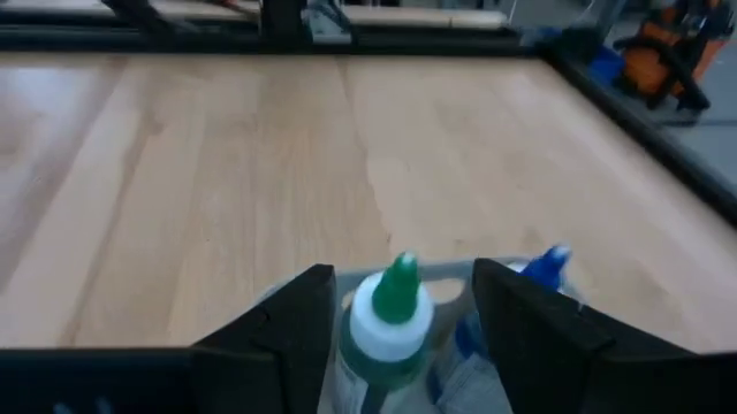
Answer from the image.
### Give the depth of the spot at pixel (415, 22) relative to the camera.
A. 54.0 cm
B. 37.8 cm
A. 54.0 cm

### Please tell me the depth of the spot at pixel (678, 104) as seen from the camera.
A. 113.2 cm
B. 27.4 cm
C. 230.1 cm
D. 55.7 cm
C. 230.1 cm

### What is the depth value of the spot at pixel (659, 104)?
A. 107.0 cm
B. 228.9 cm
B. 228.9 cm

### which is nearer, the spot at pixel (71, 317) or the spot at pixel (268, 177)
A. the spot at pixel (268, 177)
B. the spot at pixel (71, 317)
B. the spot at pixel (71, 317)

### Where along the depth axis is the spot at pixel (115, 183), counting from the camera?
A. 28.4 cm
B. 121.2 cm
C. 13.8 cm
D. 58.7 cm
A. 28.4 cm

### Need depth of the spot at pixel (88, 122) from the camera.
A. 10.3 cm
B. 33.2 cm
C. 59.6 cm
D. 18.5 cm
B. 33.2 cm

